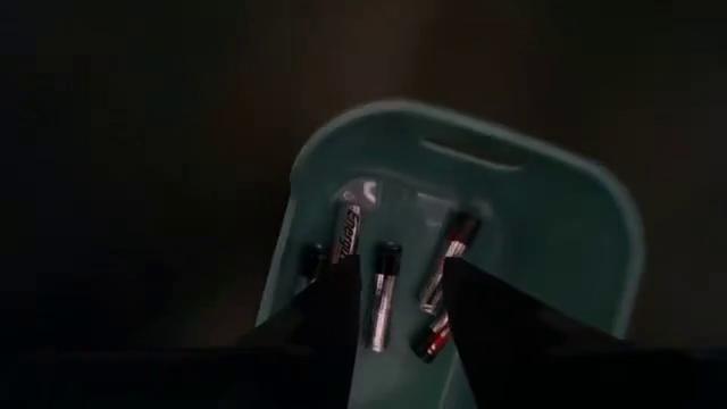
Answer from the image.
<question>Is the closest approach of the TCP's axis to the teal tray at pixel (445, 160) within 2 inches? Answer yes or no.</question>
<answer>yes</answer>
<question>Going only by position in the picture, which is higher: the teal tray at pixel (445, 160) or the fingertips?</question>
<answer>the teal tray at pixel (445, 160)</answer>
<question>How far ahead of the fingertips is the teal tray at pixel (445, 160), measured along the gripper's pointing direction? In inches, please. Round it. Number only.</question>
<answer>2</answer>
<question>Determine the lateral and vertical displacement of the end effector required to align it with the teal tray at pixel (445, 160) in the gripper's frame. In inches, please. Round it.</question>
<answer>right 1 and up 1</answer>
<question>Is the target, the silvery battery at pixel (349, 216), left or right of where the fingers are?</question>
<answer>left</answer>
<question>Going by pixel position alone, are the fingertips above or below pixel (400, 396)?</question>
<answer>above</answer>
